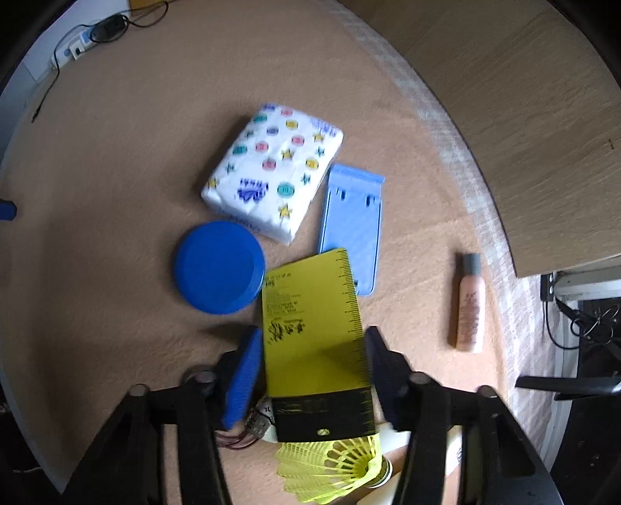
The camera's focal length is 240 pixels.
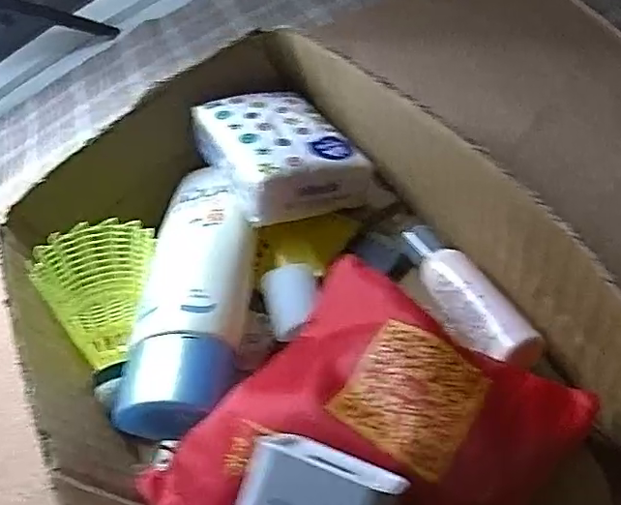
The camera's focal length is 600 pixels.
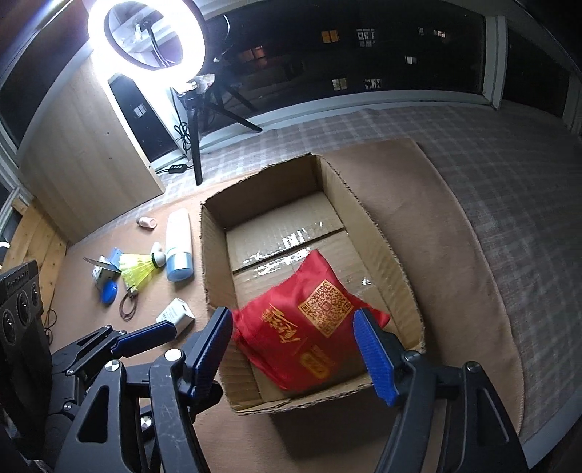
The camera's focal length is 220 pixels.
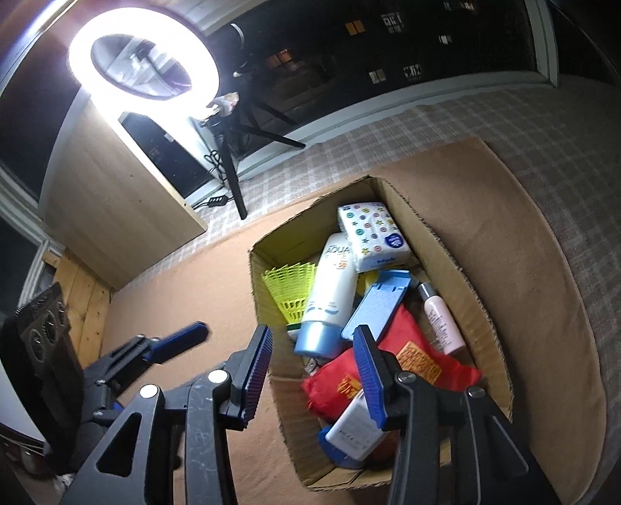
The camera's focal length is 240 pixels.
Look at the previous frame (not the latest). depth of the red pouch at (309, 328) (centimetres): 17.4
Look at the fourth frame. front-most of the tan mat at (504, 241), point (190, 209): tan mat at (504, 241)
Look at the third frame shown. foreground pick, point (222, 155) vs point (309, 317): point (309, 317)
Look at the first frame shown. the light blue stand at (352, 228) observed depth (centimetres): 14.1
